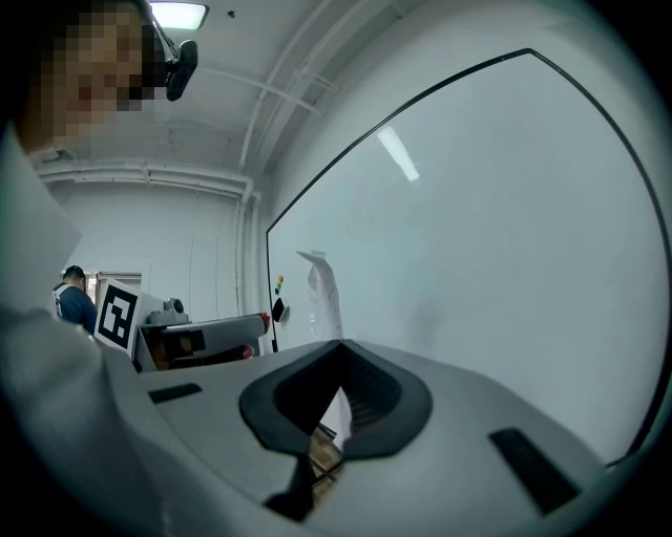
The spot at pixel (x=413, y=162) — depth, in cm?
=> Approx. 26 cm.
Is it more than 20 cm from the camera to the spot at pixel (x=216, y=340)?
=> Nope.
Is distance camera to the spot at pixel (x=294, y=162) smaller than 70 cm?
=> Nope.
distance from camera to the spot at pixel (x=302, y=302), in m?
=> Approx. 0.51 m.
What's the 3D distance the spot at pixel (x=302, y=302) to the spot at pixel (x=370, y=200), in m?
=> Approx. 0.37 m.
